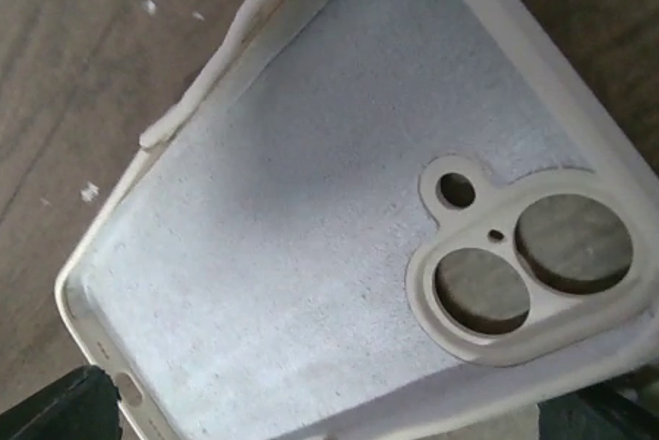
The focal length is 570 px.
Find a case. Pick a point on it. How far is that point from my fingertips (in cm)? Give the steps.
Where the fingertips would meet: at (330, 404), depth ≈ 9.5 cm
Case: at (295, 272), depth ≈ 12.1 cm
Forward = object depth - fingertip depth = 12.1 - 9.5 = 2.6 cm
Right of the fingertips ≈ -0.7 cm
Down from the fingertips ≈ -1.9 cm
Total distance = √(forward² + right² + down²) = √(2.6² + (-0.7)² + (-1.9)²) = 3.3 cm
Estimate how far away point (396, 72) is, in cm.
9.1
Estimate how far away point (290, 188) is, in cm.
11.3
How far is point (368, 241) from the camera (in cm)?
10.7
